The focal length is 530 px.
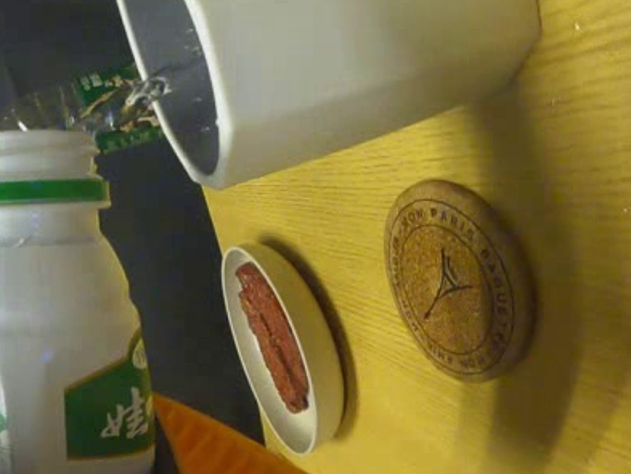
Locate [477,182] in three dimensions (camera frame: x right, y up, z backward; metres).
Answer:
(0.059, 0.019, -0.180)

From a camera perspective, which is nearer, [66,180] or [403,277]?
[66,180]

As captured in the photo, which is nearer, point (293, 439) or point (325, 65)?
point (325, 65)

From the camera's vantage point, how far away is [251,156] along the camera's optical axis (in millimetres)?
100

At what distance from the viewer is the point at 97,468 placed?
0.09 meters

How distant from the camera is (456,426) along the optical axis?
22.5 cm

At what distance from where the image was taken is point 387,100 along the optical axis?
10.6 centimetres

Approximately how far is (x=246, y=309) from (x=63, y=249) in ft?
0.99

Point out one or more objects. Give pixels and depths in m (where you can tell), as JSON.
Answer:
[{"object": "small white dish", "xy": [283, 344]}, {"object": "thin clear stream", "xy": [109, 108]}, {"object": "wooden table", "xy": [625, 74]}, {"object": "white cup", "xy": [336, 18], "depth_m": 0.092}, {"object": "round cork coaster", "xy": [456, 280], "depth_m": 0.200}, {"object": "white plastic bottle", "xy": [32, 396], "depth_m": 0.084}]

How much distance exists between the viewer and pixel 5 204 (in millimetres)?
88

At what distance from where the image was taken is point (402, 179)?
220 millimetres

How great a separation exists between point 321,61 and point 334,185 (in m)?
0.19

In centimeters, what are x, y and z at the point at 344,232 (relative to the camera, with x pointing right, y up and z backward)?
(1.6, 0.3, -28.3)

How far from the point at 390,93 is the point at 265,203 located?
0.915 ft

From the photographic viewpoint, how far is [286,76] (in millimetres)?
90

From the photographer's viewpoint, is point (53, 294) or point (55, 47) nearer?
point (53, 294)

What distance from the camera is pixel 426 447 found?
0.25 metres

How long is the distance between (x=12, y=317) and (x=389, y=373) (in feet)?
0.74
